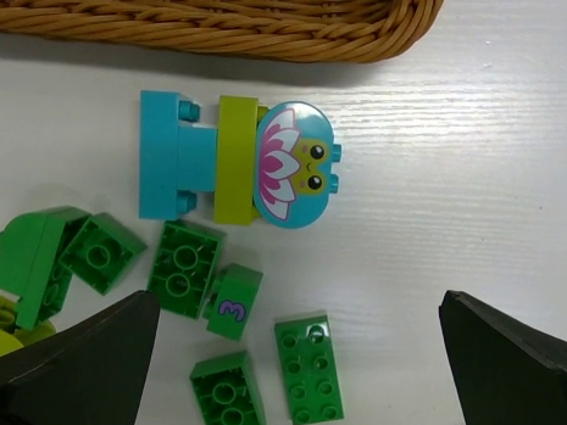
For this image, determine the depth of the spot at (x=239, y=37).
Answer:
204 millimetres
Give the depth of the spot at (x=124, y=101) relative to the camera.
Answer:
269 millimetres
Camera-to-spot at (x=500, y=6) range?
Answer:
254 millimetres
Please estimate how far the spot at (x=31, y=398) lies from the spot at (x=124, y=101).
Answer:
213 millimetres
Which one is more distant from the lens: the spot at (x=31, y=398) or the spot at (x=282, y=149)?
Answer:
the spot at (x=282, y=149)
The spot at (x=563, y=15): less than 400 millimetres from camera? Reply YES or NO.
Answer:
YES
Length of the straight line joining the spot at (x=500, y=6) and the spot at (x=282, y=149)?
Answer:
142 millimetres
Tell me the distance from the viewpoint to the spot at (x=513, y=300).
Answer:
274 millimetres
